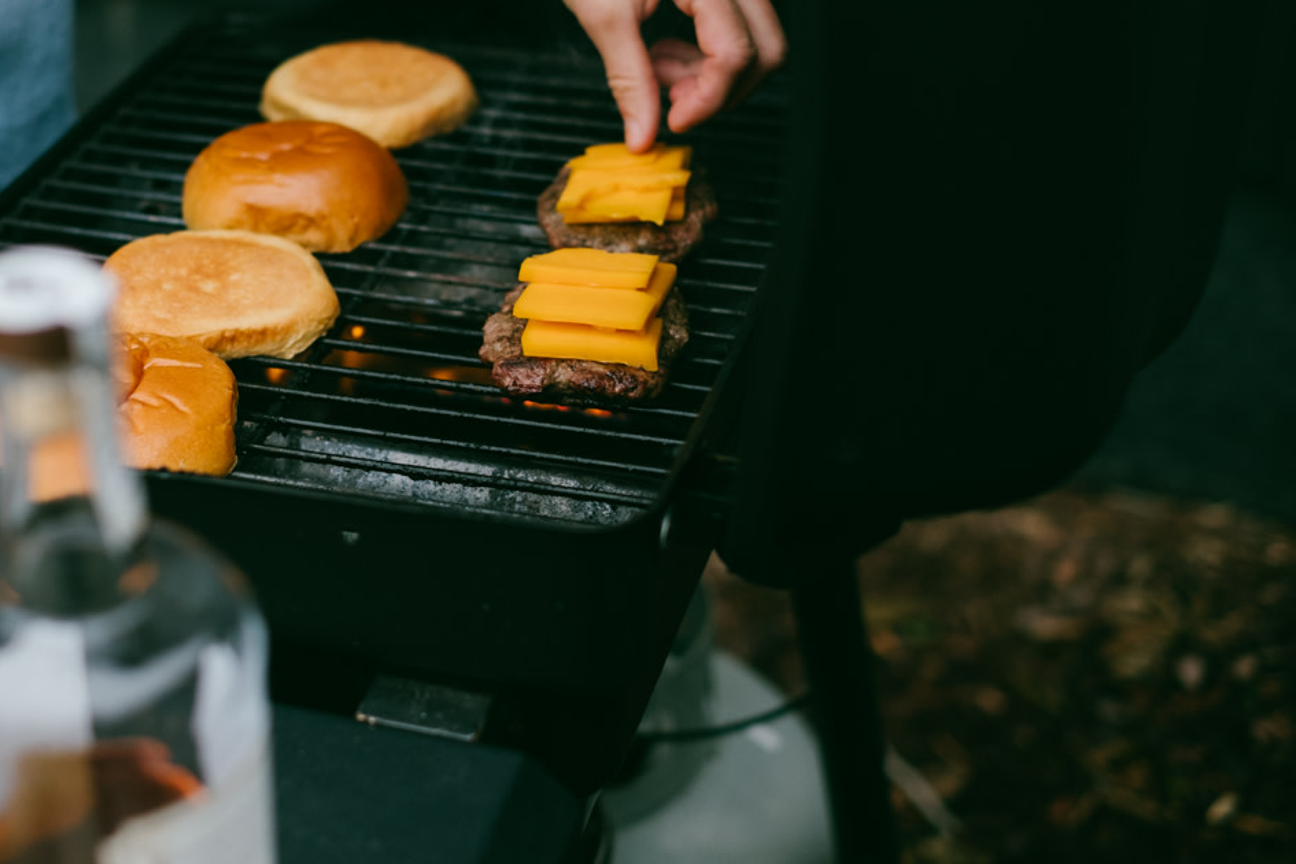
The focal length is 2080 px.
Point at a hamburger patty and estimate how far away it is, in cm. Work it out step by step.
Pixel: (579, 370)
Edge pixels: (480, 358), (672, 360)
Apparent size = √((672 − 480)² + (360 − 358)²) = 192 px
Physical size ≈ 8.8 cm
Distance = focal length × physical size / apparent size = 2080 × 8.8 / 192 = 95.3 cm
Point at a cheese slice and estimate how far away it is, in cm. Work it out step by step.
Pixel: (597, 302)
Edge pixels: (513, 310), (665, 295)
Apparent size = √((665 − 513)² + (310 − 295)²) = 153 px
Physical size ≈ 7.1 cm
Distance = focal length × physical size / apparent size = 2080 × 7.1 / 153 = 96.5 cm
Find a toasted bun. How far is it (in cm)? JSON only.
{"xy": [150, 417], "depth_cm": 89.4}
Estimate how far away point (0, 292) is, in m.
0.544
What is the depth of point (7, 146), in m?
1.209
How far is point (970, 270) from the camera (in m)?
0.722
